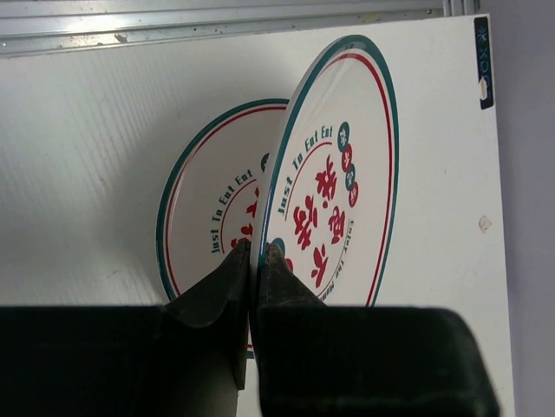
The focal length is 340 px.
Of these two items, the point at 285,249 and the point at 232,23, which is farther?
the point at 232,23

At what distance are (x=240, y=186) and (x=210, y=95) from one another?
6.9cm

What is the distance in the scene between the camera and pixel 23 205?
0.190 m

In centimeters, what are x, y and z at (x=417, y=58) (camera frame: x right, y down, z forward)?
(15.7, -16.4, 36.1)

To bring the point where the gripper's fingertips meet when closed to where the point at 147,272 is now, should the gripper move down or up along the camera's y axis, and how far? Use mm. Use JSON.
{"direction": "down", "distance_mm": 24}

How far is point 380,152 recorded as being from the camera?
227 millimetres

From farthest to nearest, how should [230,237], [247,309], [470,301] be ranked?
[470,301]
[230,237]
[247,309]

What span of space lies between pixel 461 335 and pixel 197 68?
9.56 inches

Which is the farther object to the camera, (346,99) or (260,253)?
(346,99)

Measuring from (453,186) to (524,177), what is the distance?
14.1 centimetres

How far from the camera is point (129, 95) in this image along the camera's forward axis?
0.215m

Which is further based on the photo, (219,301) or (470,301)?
(470,301)

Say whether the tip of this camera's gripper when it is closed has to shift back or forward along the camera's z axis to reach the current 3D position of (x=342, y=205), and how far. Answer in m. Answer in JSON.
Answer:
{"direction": "forward", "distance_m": 0.057}

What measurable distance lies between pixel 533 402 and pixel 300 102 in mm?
710

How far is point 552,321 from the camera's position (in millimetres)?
501

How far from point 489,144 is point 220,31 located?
0.392 m

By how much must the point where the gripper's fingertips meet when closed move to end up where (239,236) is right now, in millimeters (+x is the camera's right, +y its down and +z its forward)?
(-18, 2, 105)

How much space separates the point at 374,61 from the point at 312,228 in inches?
3.67

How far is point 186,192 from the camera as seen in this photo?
0.775 feet

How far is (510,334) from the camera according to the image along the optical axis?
55.4cm

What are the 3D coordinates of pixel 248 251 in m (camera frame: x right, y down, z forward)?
(-0.008, 0.015, 0.128)

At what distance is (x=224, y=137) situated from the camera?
0.805 feet

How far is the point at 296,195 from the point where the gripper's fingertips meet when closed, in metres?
0.030

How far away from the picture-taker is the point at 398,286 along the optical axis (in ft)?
1.231

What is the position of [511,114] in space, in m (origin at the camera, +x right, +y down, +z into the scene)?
(0.327, -0.133, 0.458)

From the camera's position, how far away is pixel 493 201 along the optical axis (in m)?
0.474

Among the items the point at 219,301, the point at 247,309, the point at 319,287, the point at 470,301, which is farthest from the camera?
the point at 470,301
